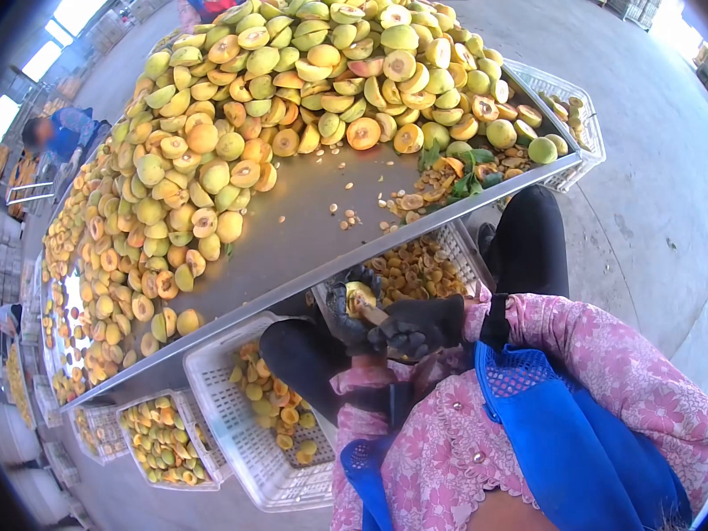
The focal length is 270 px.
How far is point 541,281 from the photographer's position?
0.375m

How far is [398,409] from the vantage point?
1.135 feet

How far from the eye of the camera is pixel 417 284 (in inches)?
27.18

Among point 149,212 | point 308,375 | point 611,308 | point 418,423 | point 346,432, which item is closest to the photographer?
point 418,423

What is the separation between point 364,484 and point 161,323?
0.521 meters

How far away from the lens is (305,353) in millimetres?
398

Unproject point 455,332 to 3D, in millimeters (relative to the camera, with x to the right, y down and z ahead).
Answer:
(130, 86, 325)

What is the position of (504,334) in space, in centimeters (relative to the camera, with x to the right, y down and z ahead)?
(18.6, 8.5, 29.2)

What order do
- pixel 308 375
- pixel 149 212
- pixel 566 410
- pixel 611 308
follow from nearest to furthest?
pixel 566 410 < pixel 308 375 < pixel 149 212 < pixel 611 308

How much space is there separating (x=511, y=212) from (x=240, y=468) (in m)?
0.929

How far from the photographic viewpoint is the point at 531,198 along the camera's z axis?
387 mm

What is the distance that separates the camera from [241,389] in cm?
77.9

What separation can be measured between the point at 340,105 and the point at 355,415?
1.690 ft

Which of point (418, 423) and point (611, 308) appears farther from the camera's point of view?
point (611, 308)

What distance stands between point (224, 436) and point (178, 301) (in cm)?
40.6

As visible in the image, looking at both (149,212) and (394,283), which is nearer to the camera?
(149,212)

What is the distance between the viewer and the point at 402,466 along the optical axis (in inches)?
8.56

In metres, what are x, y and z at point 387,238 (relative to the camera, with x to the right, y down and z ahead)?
(0.050, -0.040, 0.407)

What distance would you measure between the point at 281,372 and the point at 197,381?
44.7 centimetres

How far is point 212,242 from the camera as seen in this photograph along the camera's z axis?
0.496 m

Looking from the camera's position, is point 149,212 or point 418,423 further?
point 149,212

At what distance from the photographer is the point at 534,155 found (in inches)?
15.17

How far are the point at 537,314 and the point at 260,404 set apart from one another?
0.820 meters
